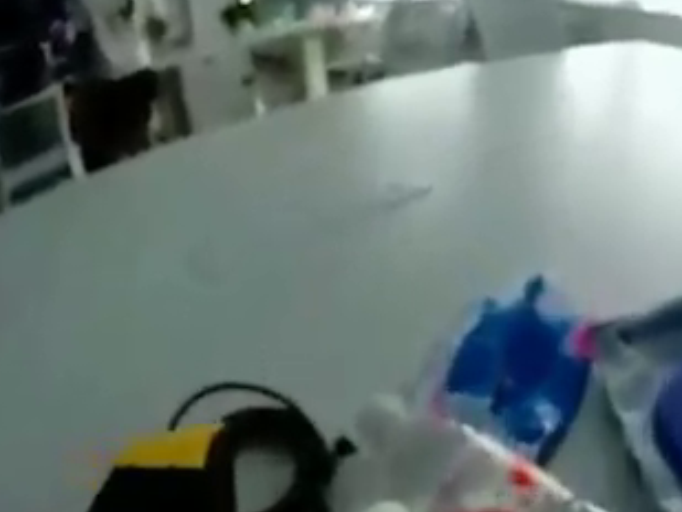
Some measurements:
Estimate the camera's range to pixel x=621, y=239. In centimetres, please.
41.1 centimetres
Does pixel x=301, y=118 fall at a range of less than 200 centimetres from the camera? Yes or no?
yes
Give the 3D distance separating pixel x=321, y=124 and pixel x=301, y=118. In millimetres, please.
84 millimetres
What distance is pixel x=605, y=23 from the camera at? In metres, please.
2.010 metres
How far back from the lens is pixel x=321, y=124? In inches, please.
35.3 inches
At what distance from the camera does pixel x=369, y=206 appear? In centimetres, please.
56.0 centimetres
